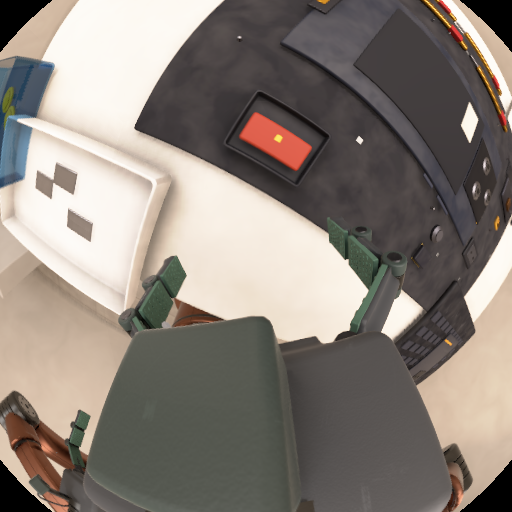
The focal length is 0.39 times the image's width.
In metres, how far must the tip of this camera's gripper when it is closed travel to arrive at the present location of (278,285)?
0.132

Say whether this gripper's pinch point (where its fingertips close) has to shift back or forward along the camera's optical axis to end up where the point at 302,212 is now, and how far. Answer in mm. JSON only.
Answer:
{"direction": "forward", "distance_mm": 54}

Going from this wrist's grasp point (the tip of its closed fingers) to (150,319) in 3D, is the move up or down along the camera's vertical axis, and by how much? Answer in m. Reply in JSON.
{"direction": "down", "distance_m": 0.050}

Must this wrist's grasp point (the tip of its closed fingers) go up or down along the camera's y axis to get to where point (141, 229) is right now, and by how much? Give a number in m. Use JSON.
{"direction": "up", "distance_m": 0.021}

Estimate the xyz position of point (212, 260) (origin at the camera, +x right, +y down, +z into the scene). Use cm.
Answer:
(-6.0, 0.6, 26.5)

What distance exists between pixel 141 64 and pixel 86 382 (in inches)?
71.48

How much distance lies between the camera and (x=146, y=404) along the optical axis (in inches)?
0.80

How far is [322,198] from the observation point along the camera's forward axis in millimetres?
217

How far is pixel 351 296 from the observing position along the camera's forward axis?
307mm

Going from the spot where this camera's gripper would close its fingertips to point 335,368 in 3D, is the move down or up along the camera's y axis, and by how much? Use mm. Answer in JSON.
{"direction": "down", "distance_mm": 33}

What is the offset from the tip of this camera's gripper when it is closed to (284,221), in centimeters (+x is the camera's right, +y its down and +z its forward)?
(3.9, -3.6, 6.9)

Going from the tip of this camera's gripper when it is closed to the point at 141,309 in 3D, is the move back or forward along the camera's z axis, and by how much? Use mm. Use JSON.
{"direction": "back", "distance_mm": 62}

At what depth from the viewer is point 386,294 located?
7.9cm

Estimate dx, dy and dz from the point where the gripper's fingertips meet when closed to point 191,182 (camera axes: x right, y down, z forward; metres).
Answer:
(-0.073, -0.080, 0.042)

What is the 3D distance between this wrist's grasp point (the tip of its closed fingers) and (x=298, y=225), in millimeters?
97

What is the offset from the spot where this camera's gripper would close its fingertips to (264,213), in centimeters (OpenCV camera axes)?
(1.4, -4.5, 6.4)

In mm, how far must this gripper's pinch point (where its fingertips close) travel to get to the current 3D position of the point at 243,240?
82

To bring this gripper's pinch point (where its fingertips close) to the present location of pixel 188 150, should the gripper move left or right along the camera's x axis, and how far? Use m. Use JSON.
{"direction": "left", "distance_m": 0.071}

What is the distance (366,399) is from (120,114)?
0.314 m

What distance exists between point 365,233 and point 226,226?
167 millimetres
